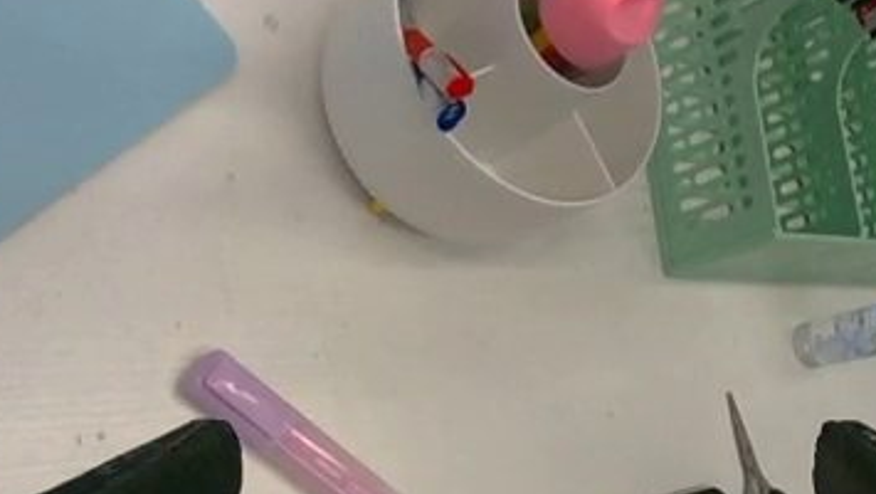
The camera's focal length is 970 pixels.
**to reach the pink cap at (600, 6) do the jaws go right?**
yes

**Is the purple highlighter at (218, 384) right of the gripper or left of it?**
left

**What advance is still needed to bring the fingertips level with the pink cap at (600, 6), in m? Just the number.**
0.255

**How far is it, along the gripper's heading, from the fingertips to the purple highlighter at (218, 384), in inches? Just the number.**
5.9

